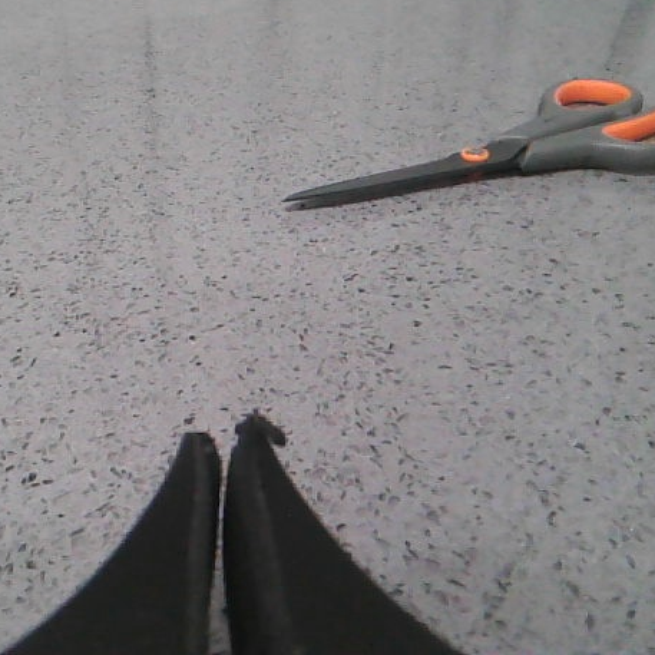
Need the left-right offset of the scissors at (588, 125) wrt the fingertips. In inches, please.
right: 6.2
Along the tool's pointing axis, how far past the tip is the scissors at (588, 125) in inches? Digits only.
8.2
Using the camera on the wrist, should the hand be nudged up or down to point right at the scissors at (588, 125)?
up
